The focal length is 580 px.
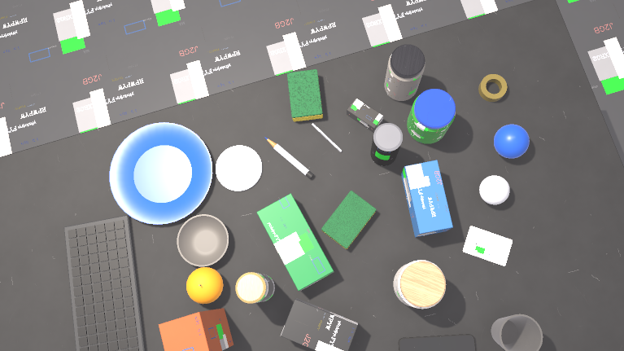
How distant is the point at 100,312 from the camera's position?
44.08 inches

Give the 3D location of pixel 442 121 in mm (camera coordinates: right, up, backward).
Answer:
(240, 98, -1049)

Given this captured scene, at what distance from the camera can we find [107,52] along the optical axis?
2.08 m

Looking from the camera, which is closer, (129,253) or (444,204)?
(444,204)

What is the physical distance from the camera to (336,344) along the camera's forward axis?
1030mm

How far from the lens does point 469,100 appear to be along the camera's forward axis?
1.17m

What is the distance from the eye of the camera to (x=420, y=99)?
1060mm

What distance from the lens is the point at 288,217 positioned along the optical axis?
109.3 centimetres

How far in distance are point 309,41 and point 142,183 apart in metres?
1.05

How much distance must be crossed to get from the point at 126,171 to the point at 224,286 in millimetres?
306

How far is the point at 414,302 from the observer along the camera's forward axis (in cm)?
98.5

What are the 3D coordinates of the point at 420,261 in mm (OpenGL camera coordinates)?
(188, -150, -999)

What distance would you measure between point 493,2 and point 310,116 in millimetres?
1190

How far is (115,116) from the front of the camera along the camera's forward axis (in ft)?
6.66

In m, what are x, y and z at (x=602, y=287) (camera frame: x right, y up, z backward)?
(0.555, -0.213, -1.087)

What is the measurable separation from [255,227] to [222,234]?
0.07 metres

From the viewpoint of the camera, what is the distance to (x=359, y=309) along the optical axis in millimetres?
1106

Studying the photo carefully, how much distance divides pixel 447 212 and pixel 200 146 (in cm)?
50.5

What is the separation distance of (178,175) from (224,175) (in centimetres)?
9.3

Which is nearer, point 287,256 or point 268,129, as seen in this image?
point 287,256

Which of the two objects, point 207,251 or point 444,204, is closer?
point 444,204
